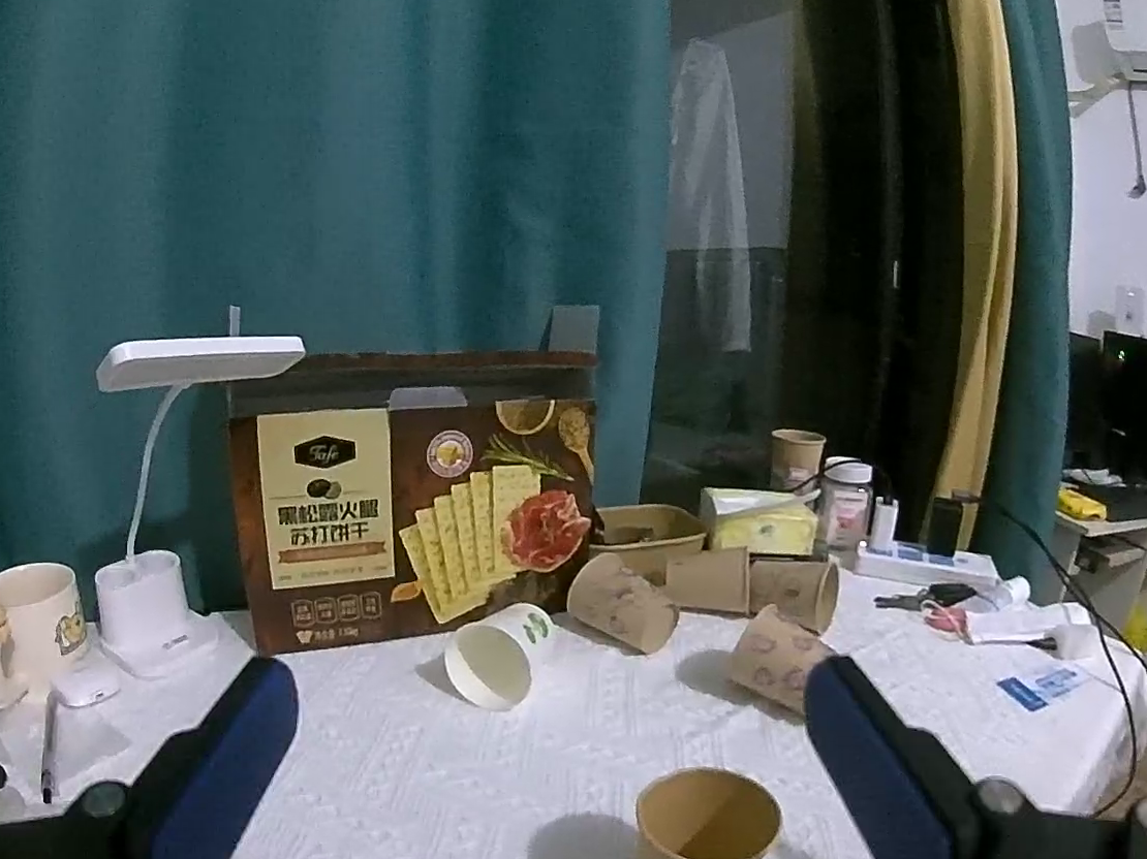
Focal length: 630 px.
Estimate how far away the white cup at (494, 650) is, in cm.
53.0
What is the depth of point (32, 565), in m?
0.472
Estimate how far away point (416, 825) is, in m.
0.368
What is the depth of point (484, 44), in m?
0.520
